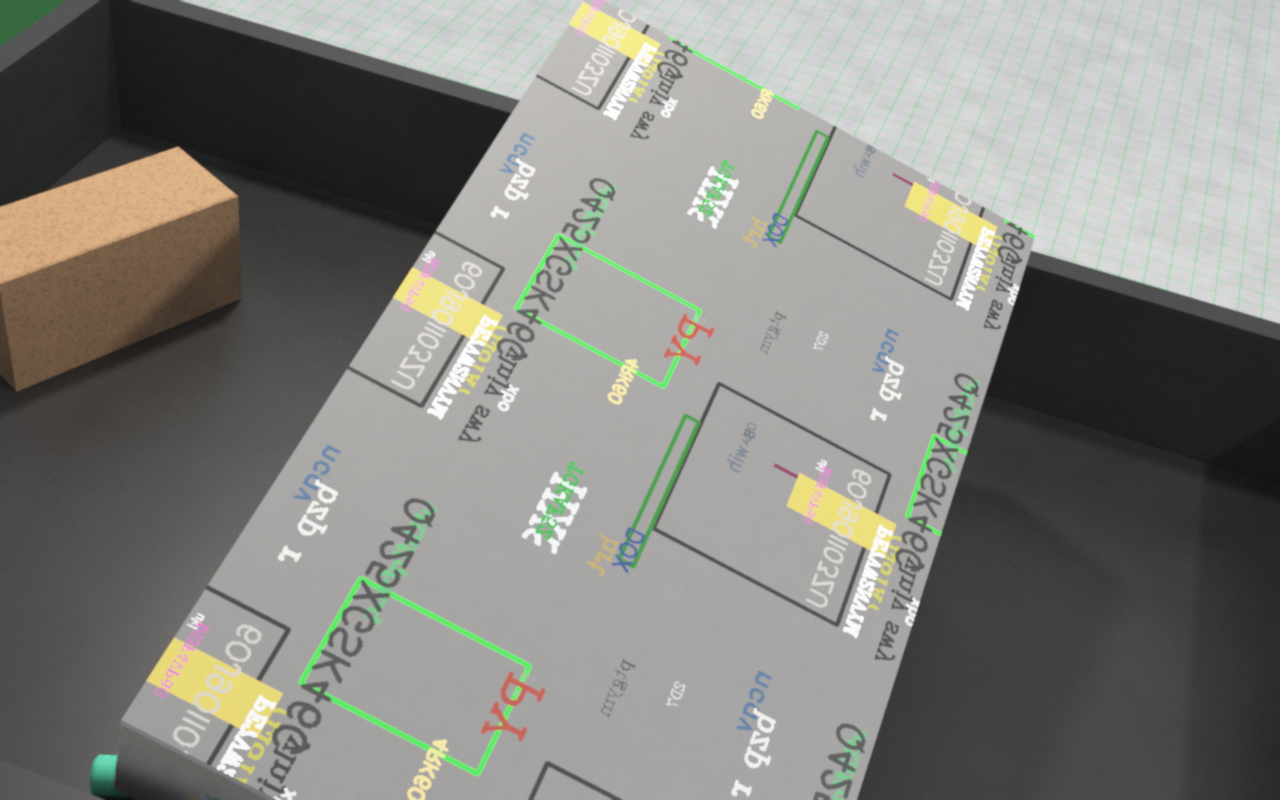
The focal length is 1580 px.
Measure the straight-line distance from the surface at (108, 42) to the surface at (159, 460). In cm, please.
24.1 cm
Measure the straight-line distance from the surface at (1126, 610) to the surface at (833, 39). In cm, please.
178.6 cm
Measure the straight-line distance from the surface at (343, 471) to the surface at (103, 260). In cm, please.
22.5 cm
